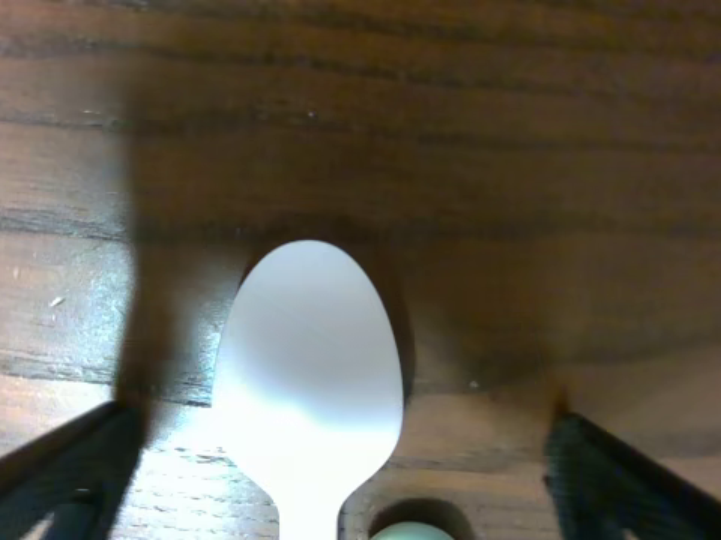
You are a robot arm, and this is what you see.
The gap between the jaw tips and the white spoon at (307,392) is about 1.6 centimeters.
